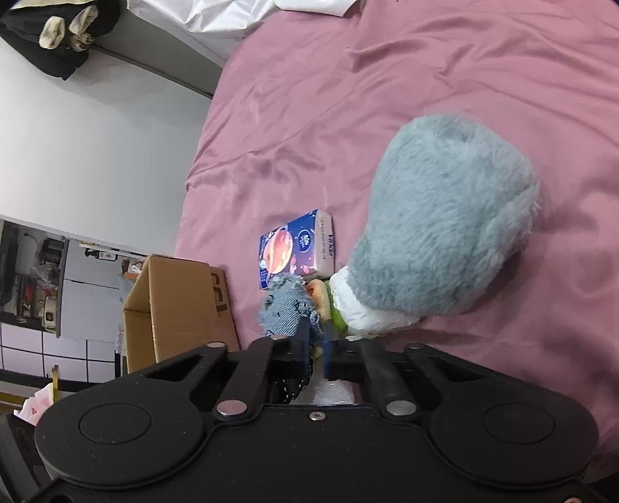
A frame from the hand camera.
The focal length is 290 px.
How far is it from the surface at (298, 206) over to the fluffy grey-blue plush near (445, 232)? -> 17 cm
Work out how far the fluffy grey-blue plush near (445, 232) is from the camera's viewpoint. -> 8 cm
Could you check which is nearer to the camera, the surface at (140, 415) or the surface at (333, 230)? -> the surface at (140, 415)
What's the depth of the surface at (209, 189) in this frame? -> 37 cm
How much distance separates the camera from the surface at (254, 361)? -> 8 cm
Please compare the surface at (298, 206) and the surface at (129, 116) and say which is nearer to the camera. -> the surface at (298, 206)
